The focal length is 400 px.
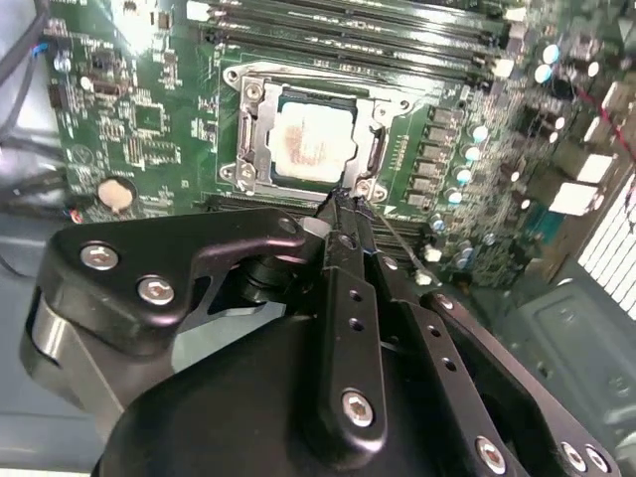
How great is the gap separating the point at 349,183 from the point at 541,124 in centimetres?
11.0

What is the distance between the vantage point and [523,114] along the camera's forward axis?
0.22 meters

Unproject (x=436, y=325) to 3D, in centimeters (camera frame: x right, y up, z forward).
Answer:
(3.0, -2.2, 9.6)

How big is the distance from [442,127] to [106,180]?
197mm

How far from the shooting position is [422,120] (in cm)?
22.1

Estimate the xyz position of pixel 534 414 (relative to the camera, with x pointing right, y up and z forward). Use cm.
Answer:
(4.8, -3.9, 8.5)

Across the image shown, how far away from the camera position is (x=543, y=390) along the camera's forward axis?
0.307ft

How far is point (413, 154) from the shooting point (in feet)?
0.76

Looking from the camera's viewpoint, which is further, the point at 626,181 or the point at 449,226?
the point at 449,226

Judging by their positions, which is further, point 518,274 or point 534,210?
point 518,274

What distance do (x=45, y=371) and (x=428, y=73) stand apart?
20.6 centimetres

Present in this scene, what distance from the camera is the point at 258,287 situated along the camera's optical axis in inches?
4.22

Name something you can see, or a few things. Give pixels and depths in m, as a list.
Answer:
- cpu cover (253,128): 0.217 m

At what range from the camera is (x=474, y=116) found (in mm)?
220

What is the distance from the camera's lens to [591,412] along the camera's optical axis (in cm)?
17.8

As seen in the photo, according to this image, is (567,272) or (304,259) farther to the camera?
(567,272)

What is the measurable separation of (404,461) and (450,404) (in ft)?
0.04

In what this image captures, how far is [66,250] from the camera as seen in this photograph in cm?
6.7
